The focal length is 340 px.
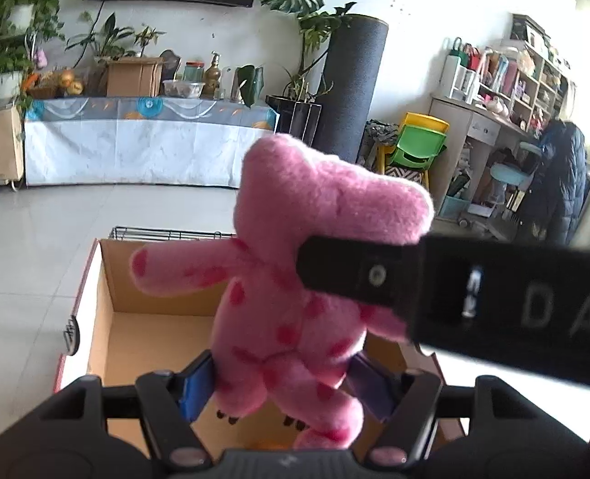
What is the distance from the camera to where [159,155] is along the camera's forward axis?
4.603 feet

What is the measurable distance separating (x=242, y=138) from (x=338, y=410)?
4.809 feet

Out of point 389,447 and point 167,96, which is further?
point 167,96

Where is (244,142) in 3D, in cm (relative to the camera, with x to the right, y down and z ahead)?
(-22.3, -44.1, 147.5)

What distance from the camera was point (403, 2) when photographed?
61.66 inches

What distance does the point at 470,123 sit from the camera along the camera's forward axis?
160.4cm

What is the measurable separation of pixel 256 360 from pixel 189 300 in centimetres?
26.4

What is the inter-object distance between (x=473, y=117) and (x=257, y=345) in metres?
1.899

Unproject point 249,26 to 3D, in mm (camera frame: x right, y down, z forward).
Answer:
(-222, -1104, 1488)

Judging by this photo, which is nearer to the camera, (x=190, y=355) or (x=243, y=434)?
(x=243, y=434)

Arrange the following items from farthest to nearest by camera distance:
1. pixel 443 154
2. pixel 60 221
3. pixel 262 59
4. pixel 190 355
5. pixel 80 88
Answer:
pixel 443 154 > pixel 262 59 > pixel 80 88 > pixel 60 221 > pixel 190 355

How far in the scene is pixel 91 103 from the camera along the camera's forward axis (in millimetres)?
1201

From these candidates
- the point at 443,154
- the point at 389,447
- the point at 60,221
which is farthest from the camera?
the point at 443,154

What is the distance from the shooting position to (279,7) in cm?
131.1

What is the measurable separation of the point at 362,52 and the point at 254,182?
1.595m

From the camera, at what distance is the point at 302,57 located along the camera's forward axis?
1.621 metres

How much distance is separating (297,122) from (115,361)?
4.583ft

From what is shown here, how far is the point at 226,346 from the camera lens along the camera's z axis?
5.05 inches

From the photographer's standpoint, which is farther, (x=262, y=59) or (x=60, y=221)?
(x=262, y=59)

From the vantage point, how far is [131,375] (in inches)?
11.81

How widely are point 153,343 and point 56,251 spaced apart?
82.1 centimetres

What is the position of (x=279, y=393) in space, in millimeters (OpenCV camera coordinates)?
(-6, 61, 124)

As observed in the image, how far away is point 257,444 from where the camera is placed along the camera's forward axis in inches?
9.74
